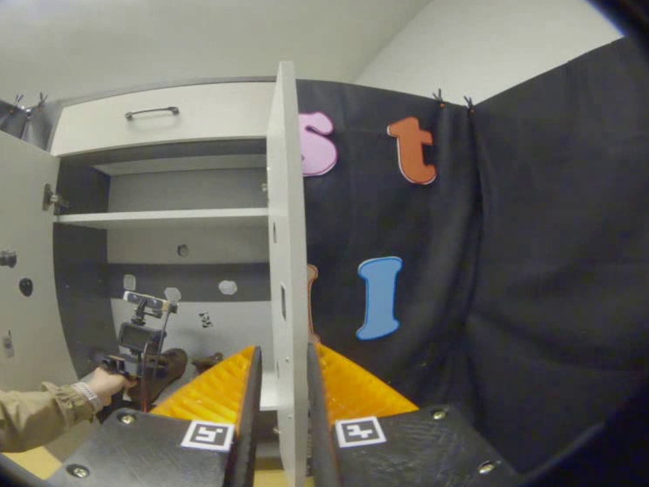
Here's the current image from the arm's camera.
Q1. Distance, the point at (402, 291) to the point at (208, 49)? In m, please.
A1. 1.895 metres

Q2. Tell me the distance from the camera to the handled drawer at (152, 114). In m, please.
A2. 0.425 metres

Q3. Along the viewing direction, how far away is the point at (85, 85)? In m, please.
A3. 1.129 metres

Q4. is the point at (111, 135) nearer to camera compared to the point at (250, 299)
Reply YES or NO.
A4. YES

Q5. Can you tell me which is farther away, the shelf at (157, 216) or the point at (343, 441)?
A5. The shelf at (157, 216)

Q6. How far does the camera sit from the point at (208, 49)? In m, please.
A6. 1.284 metres

